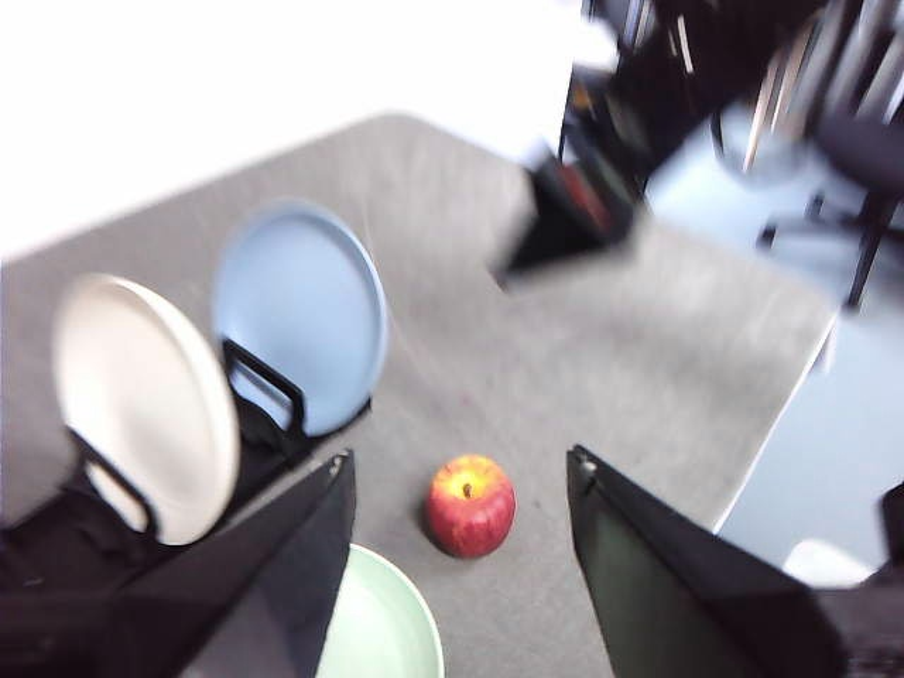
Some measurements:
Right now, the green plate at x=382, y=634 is 39.1 cm from the gripper tips.
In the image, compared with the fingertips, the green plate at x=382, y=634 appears lower.
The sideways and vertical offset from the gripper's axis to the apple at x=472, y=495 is 0.8 cm right and 22.6 cm down.
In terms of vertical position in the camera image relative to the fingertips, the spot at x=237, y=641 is further down.
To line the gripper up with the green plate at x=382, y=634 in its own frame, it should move 5.9 cm left and 29.5 cm down.
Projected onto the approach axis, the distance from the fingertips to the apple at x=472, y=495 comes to 32.4 cm.
